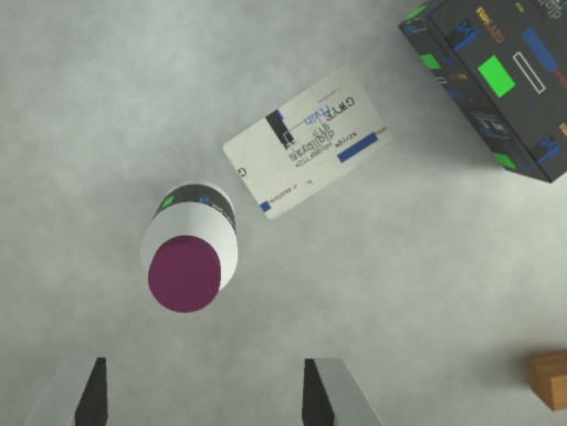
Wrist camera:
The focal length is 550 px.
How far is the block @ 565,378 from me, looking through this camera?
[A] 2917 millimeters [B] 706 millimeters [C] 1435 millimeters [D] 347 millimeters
D
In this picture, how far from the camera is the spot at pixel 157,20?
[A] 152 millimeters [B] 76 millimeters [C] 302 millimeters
C
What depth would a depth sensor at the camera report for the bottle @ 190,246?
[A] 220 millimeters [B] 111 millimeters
A
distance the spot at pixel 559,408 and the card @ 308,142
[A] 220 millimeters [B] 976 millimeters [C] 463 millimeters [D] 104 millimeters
A
